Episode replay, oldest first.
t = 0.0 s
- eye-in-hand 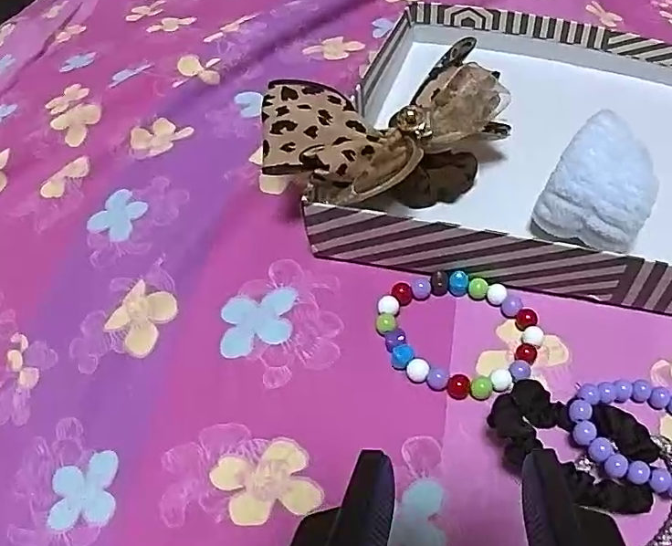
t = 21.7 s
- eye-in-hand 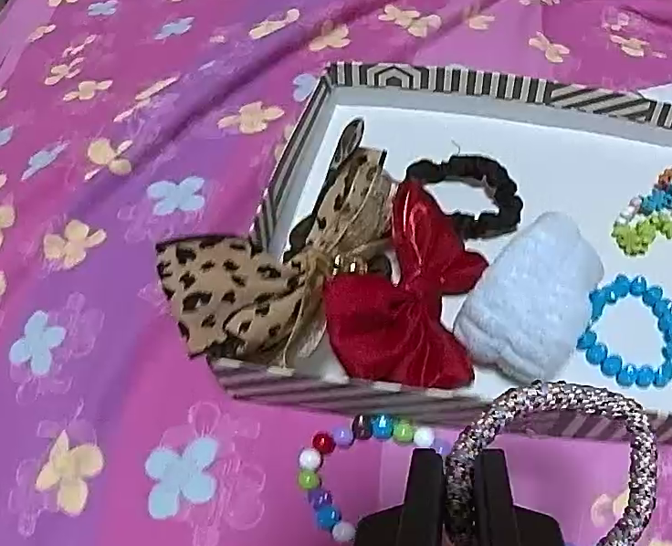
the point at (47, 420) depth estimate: 26.1 cm
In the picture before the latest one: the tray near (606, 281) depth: 22.9 cm
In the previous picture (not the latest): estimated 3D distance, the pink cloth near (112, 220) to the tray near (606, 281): 27.3 cm
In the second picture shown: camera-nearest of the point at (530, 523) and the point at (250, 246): the point at (530, 523)
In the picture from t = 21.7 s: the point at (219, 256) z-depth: 23.2 cm
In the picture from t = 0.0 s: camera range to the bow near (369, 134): 26.3 cm
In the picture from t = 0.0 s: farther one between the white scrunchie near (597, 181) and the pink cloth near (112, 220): the pink cloth
